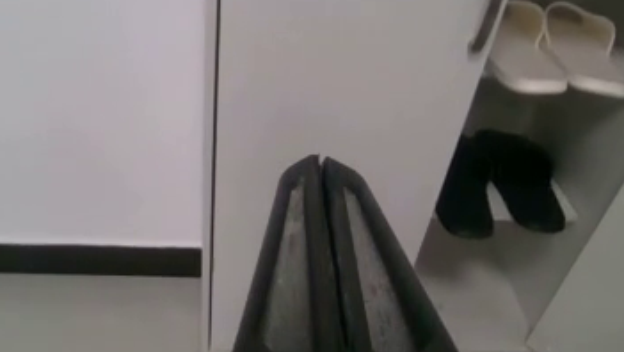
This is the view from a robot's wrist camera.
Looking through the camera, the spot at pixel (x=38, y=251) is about 108.5 cm away.
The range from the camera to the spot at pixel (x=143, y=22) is 85.8 cm.
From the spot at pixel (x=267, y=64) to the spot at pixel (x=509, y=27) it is 34.8 cm.
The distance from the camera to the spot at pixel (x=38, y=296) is 108.5 cm.
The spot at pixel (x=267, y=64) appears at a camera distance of 57.9 cm.
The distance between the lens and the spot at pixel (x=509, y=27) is 75.6 cm.
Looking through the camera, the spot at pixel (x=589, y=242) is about 83.6 cm away.
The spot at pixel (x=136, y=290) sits 112.8 cm from the camera.
